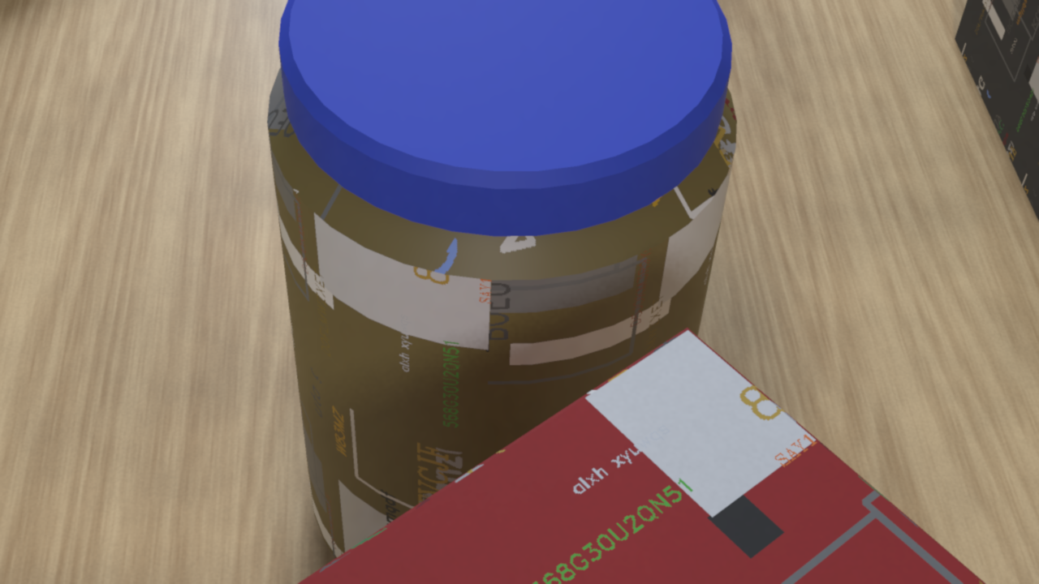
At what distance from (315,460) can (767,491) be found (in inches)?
6.84

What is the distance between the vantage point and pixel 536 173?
0.777 ft

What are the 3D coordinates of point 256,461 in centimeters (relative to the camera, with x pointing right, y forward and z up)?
(-6.7, 37.3, -4.3)

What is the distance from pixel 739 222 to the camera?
437 mm

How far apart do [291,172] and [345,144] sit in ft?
0.073

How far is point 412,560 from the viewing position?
162 mm

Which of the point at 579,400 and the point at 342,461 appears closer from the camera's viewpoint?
the point at 579,400

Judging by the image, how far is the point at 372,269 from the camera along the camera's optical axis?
25.5 centimetres

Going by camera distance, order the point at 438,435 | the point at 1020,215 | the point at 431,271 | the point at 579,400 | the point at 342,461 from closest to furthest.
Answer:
the point at 579,400 → the point at 431,271 → the point at 438,435 → the point at 342,461 → the point at 1020,215

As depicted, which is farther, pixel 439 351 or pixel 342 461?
pixel 342 461

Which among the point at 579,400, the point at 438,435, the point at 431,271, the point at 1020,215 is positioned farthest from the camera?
the point at 1020,215

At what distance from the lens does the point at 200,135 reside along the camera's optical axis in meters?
0.454

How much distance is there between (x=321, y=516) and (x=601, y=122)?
5.57 inches

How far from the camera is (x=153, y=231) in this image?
42.6 centimetres

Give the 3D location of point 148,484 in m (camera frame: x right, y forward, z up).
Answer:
(-0.093, 0.367, -0.048)

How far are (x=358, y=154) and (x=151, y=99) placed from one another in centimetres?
24.2

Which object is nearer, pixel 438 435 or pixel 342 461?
pixel 438 435

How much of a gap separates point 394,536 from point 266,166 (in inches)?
11.64

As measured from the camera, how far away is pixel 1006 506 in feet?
1.224

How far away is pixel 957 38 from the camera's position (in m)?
0.497

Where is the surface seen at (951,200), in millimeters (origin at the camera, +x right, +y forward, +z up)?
(132, 447, 28)

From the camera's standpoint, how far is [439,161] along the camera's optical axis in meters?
0.237

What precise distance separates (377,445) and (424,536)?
0.430ft
